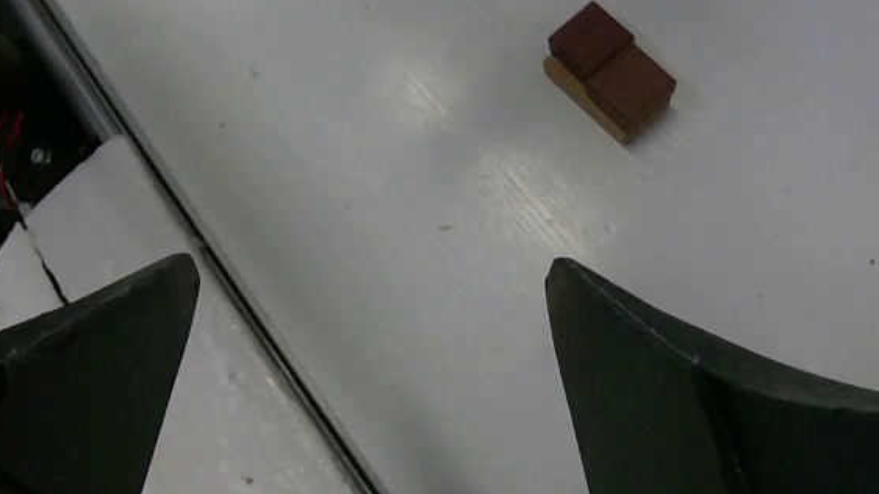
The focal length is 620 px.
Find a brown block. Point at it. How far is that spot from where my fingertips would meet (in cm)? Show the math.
Where the fingertips would meet: at (368, 271), depth ≈ 14.9 cm
Brown block: at (588, 41), depth ≈ 29.9 cm
Ahead = object depth - fingertip depth = 29.9 - 14.9 = 15.0 cm
Right of the fingertips ≈ 10.2 cm
Down from the fingertips ≈ -9.3 cm
Total distance = √(ahead² + right² + down²) = √(15.0² + 10.2² + (-9.3)²) = 20.4 cm
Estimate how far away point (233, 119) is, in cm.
39.0
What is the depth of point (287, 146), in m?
0.373
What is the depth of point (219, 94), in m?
0.398
